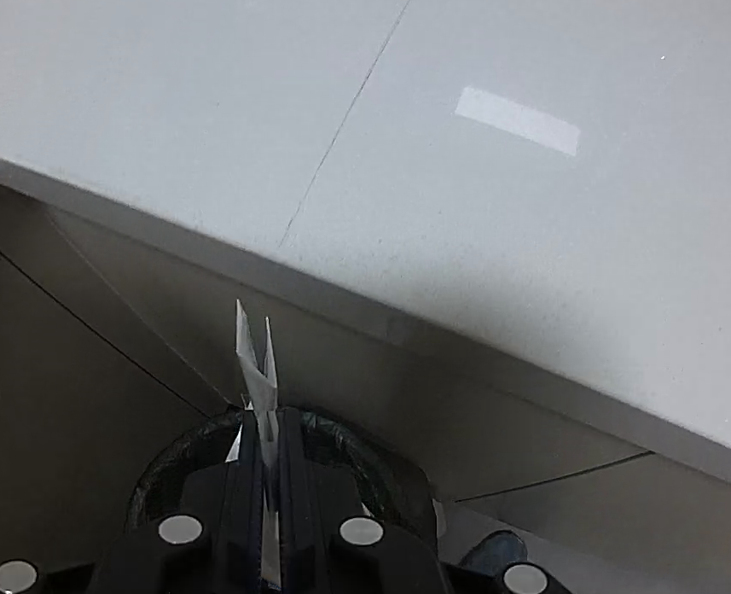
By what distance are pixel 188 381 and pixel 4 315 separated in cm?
39.6

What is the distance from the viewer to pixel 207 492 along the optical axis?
0.09 metres

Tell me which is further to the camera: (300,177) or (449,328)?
(300,177)

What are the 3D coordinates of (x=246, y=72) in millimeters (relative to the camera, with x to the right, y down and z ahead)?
(-53, -107, 230)

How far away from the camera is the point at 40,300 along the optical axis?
36.6cm

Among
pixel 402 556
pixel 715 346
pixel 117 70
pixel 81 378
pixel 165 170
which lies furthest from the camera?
pixel 81 378

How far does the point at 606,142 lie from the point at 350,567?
0.21 m

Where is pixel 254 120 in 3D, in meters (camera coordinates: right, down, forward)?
(-0.047, -0.077, 0.217)

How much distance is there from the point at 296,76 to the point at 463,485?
1.681ft

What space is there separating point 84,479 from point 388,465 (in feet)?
1.14

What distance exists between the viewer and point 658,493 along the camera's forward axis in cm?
30.4

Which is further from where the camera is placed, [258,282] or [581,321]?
[258,282]

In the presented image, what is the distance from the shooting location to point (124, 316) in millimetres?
498

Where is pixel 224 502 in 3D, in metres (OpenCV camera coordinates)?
(-0.024, 0.036, 0.085)

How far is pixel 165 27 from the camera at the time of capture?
0.25m

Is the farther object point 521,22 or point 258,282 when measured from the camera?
point 521,22

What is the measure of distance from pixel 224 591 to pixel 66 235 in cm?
37.9

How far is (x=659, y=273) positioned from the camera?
0.19 m

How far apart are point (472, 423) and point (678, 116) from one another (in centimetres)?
23.1

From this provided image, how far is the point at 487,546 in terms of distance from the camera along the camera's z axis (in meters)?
0.85

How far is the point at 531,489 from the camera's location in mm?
457

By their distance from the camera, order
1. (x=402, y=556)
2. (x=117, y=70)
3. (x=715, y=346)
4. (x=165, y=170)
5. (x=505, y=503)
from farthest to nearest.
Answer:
(x=505, y=503) > (x=117, y=70) > (x=165, y=170) > (x=715, y=346) > (x=402, y=556)

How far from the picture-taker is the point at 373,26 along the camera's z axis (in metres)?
0.24
